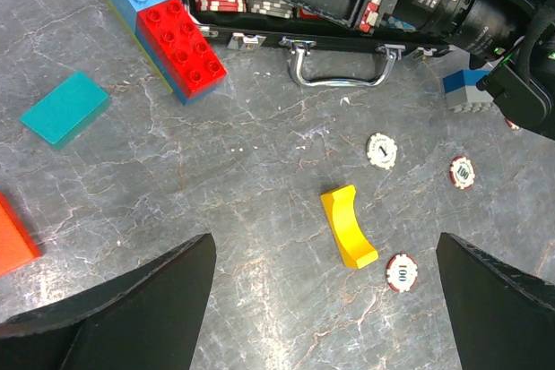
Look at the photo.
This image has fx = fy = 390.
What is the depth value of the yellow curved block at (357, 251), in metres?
0.369 metres
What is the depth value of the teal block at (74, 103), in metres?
0.263 metres
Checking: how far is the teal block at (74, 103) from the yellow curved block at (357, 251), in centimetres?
25.5 centimetres
